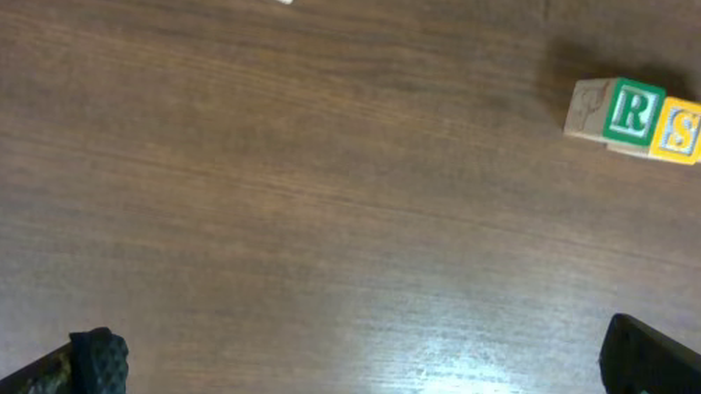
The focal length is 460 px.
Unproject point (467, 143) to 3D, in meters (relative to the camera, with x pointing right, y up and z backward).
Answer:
(0.063, 0.029, -0.246)

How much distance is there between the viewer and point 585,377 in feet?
0.962

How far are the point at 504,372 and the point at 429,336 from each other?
58 mm

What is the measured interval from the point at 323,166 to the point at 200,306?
97mm

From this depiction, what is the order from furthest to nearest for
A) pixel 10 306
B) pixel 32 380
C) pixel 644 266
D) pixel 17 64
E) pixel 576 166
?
pixel 644 266, pixel 576 166, pixel 10 306, pixel 17 64, pixel 32 380

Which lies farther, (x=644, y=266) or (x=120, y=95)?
(x=644, y=266)

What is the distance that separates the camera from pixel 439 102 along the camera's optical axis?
9.38 inches

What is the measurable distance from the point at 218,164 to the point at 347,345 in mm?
123

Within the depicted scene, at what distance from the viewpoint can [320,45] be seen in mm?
221

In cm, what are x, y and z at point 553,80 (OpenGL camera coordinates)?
(11.2, 6.4, -24.7)

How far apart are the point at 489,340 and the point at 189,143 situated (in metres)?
0.204

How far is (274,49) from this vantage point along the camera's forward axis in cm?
21.8

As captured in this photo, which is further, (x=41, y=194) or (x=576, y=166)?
(x=576, y=166)

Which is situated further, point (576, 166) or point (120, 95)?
point (576, 166)

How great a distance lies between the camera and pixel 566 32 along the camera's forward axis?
0.798 ft

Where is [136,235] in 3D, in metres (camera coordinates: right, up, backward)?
(-0.106, -0.019, -0.223)

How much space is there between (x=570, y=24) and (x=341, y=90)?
131 millimetres

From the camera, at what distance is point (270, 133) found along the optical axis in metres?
0.225

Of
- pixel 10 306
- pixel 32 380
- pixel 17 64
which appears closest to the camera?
pixel 32 380

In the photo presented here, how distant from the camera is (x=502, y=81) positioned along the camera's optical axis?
24.2 centimetres

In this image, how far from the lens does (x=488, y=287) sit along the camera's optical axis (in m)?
0.266

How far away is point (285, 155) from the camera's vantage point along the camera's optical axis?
9.02 inches
